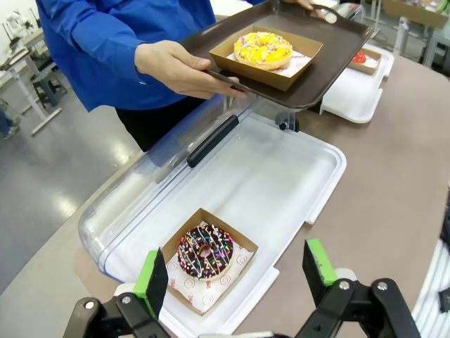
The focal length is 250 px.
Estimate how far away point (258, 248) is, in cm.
41.9
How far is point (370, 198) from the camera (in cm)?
44.3
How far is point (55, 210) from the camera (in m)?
1.70
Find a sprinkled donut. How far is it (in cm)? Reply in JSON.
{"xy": [205, 248], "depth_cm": 39.6}
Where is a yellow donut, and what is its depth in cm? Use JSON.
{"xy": [264, 51], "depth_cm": 36.3}
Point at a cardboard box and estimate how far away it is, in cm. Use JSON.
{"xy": [305, 46], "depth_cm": 38.5}
